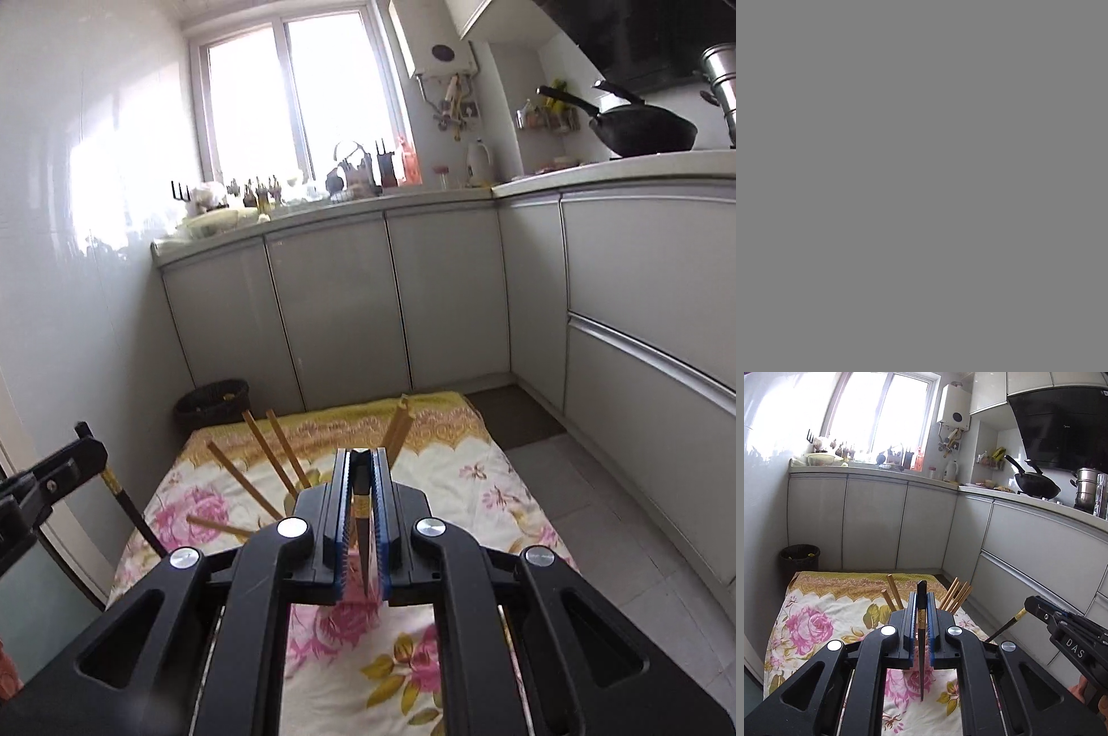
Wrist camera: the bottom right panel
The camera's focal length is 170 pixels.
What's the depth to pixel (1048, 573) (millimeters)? Depth: 634 mm.
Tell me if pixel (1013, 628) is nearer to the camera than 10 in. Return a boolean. False
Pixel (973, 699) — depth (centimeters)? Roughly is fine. It's about 4 cm away.
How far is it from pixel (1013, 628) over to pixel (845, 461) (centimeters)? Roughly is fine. It's about 182 cm.
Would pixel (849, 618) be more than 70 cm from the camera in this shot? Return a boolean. False
